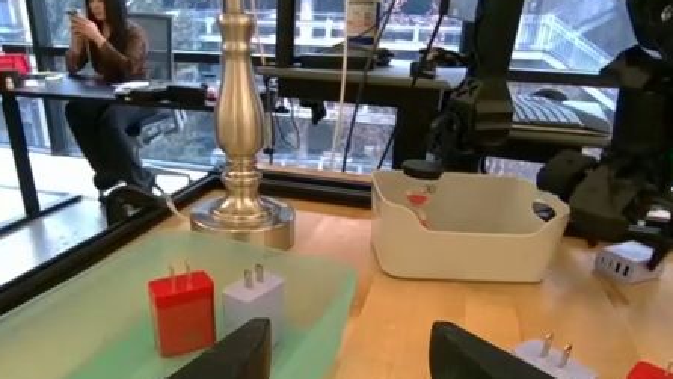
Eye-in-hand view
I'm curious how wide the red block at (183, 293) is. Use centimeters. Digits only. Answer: 4.6
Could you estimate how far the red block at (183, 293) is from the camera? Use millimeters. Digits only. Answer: 370
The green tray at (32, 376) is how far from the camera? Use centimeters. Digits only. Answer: 33.9
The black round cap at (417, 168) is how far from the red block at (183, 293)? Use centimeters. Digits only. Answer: 34.0
